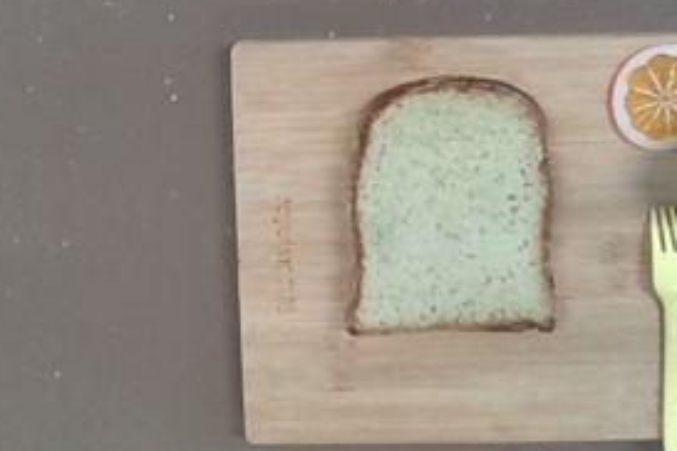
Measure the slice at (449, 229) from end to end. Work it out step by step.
Actual span ≈ 14.2 cm
Edge pixels: (446, 77), (451, 330)
Span in pixels = √((451 - 446)² + (330 - 77)²) = 253 px
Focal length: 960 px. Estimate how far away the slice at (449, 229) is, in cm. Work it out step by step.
Depth = focal length × actual span / span in pixels = 960 × 14.2 / 253 = 53.9 cm
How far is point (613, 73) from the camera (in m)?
0.519
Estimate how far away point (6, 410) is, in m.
0.584
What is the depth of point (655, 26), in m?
0.527
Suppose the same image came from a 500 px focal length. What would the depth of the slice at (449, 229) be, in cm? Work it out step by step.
Depth = focal length × actual span / span in pixels = 500 × 14.2 / 253 = 28.1 cm
